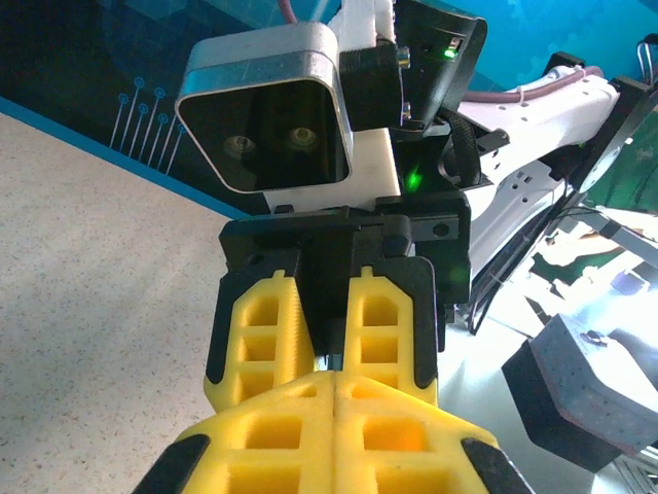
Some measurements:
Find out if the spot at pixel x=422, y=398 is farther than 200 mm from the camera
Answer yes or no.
no

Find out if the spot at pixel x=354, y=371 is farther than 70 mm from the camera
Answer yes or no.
yes

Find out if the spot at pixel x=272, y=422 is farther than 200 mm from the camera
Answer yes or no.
no

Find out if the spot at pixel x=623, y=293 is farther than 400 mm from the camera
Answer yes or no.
yes

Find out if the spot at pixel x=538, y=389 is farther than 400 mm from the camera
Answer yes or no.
yes

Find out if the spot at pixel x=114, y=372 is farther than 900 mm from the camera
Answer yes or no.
no

